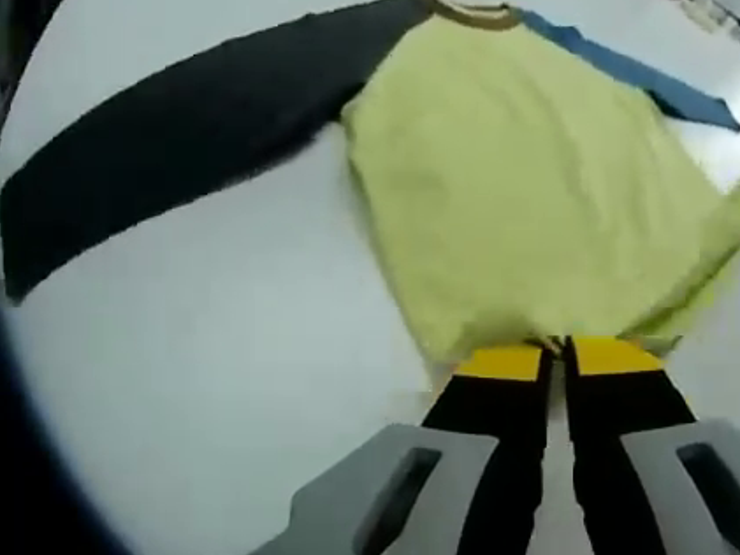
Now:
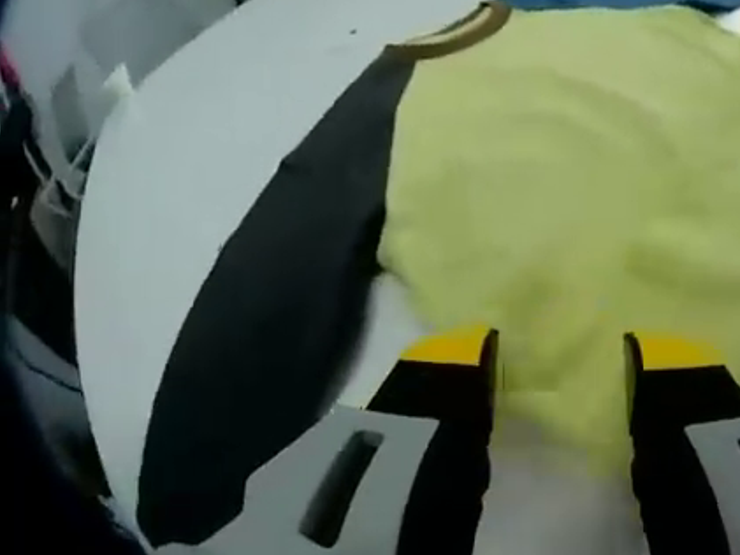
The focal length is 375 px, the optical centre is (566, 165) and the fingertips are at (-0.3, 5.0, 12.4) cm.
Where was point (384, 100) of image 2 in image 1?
[399, 22]
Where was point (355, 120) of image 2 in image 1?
[373, 22]
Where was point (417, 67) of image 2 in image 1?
[433, 17]
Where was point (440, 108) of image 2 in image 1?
[433, 52]
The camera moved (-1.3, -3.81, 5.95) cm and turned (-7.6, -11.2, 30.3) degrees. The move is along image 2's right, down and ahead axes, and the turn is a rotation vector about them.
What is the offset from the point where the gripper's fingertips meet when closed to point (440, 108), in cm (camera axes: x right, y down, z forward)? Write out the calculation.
Match in image 1: (433, 52)
Lens distortion: small
Corrected for the turn = (433, 52) rotated by (7.6, 11.2, -30.3) degrees = (455, 70)
Parallax in y = 70 − 108 = -38 px
Pixels from centre = 70 − 165 = -95 px
Depth = (focal length × move down − pixels from centre × move ahead) / parallax = (375 × (-3.81) − (-95) × 5.95) / (-38) = (-1428.75 − (-565.25)) / (-38) = -863.5 / (-38) = 22.7 cm
Right of the camera ≈ -8.1 cm
Down from the camera ≈ -3.7 cm
Offset = (right, down, depth) − fingertips = (-8.1, -3.7, 22.7) − (-0.3, 5.0, 12.4) = (-7.8, -8.7, 10.3) cm
Would closing now pinch that exact spot? no
